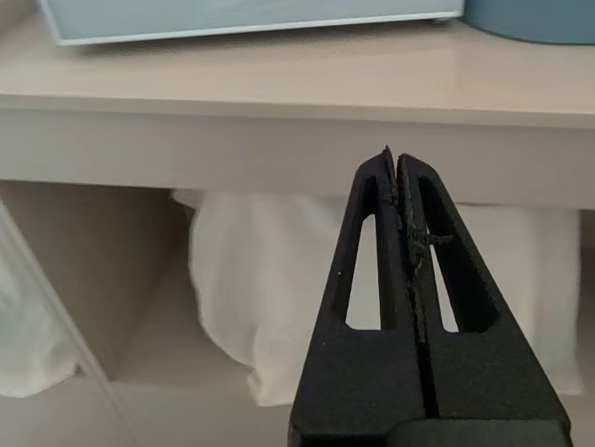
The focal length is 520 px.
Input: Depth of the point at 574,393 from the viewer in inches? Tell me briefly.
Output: Roughly 28.1 inches from the viewpoint.
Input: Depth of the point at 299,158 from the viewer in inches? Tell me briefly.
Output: Roughly 17.9 inches from the viewpoint.
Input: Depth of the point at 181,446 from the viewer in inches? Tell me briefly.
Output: Roughly 36.5 inches from the viewpoint.
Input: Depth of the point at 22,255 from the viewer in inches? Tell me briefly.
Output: Roughly 25.0 inches from the viewpoint.
